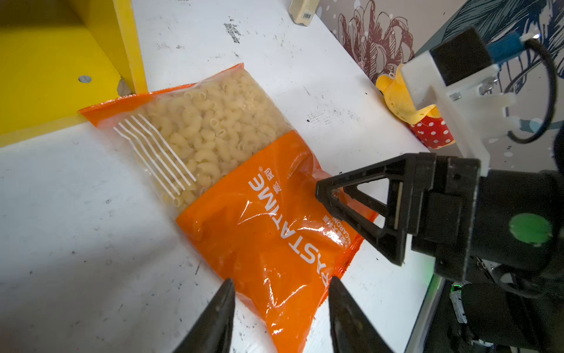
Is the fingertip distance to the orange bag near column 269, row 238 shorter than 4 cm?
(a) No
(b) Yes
a
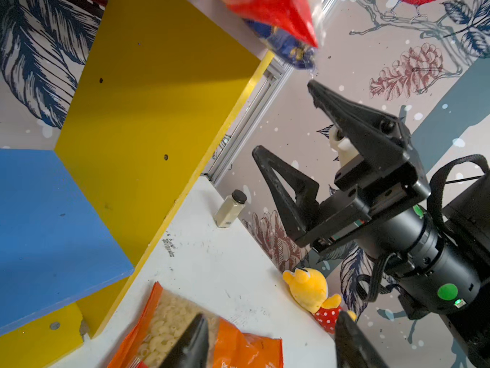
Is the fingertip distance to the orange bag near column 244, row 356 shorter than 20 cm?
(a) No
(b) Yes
a
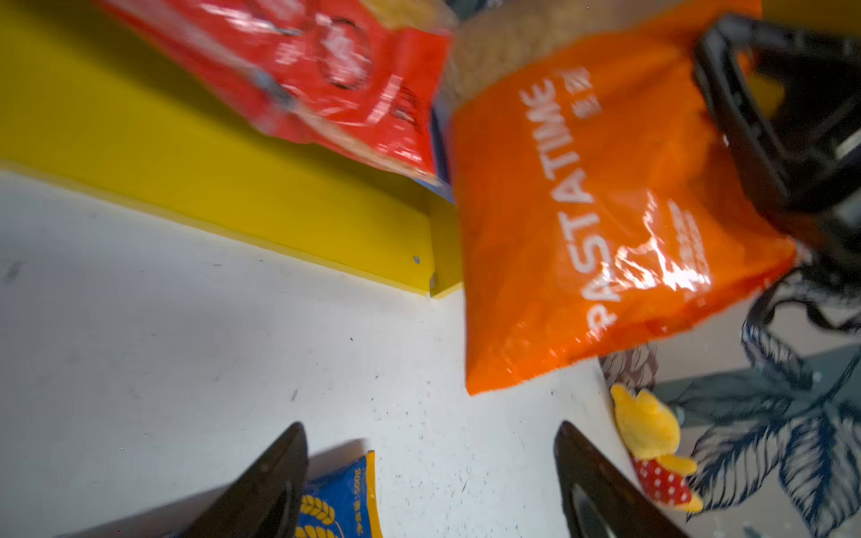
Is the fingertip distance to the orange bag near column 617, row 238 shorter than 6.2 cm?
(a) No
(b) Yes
a
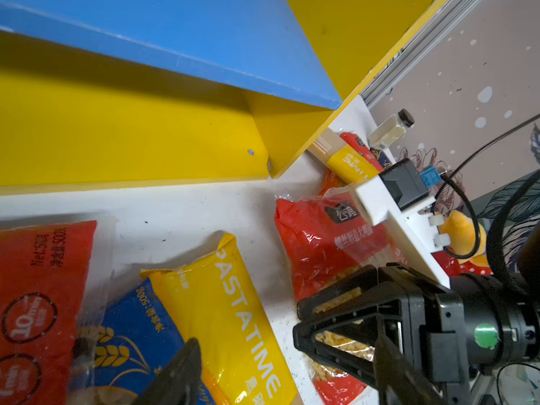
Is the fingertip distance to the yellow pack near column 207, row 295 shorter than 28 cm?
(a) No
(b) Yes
b
